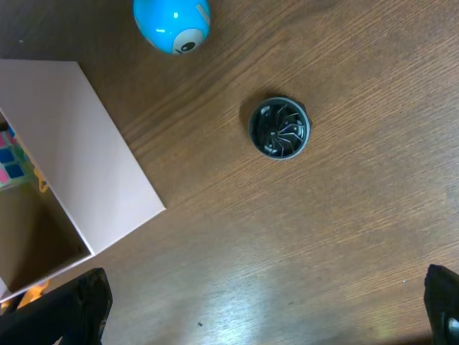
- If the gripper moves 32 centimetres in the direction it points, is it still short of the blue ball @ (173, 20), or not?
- no
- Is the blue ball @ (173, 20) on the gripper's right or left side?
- left
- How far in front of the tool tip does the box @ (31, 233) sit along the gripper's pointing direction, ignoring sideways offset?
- 25.0 centimetres
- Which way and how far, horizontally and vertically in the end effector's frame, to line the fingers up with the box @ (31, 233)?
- left 29.3 centimetres and down 16.4 centimetres
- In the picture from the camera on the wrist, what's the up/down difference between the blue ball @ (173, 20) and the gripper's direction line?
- up 7.8 centimetres
